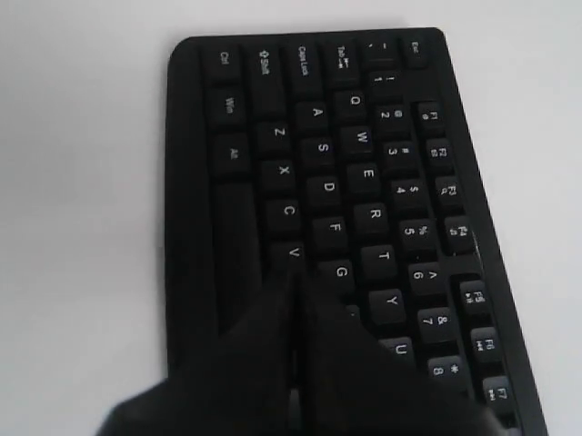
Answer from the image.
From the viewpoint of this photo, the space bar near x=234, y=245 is 18.7 centimeters away.
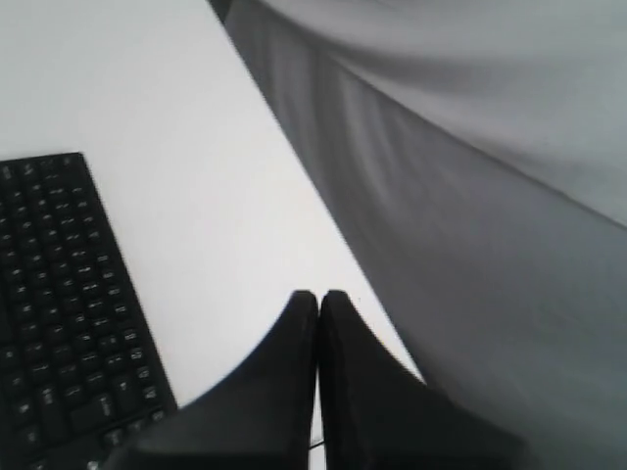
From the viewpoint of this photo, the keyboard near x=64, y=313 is 44.8 centimeters away.
